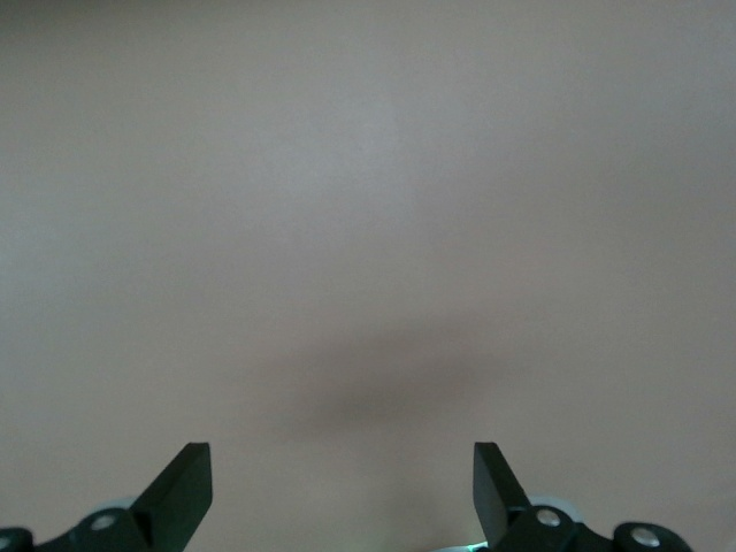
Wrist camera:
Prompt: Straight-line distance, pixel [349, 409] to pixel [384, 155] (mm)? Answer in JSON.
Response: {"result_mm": 353}

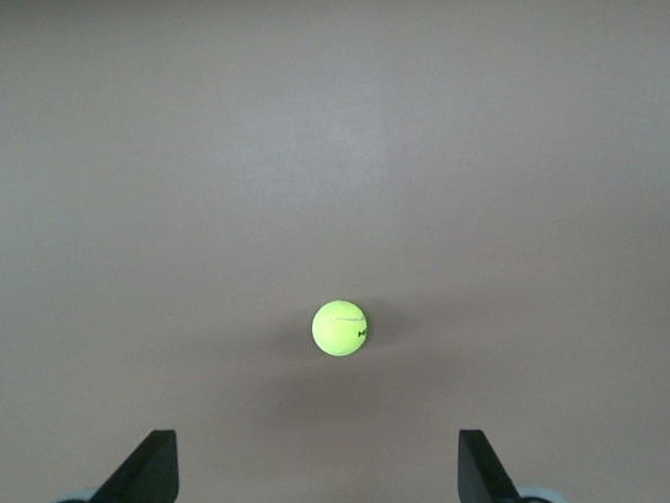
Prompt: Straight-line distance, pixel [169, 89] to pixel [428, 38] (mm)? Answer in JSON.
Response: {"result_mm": 321}

